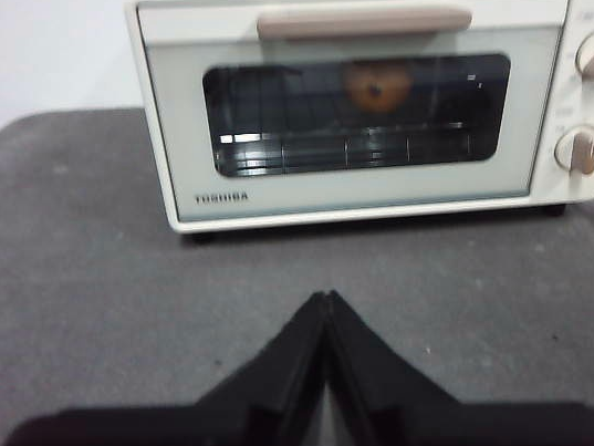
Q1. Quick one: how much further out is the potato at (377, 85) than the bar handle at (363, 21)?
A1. 1.9 in

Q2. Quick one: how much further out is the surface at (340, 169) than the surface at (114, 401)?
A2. 3.5 in

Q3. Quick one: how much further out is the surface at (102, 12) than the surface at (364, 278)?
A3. 12.5 in

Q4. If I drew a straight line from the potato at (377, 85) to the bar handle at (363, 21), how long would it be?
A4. 2.3 in

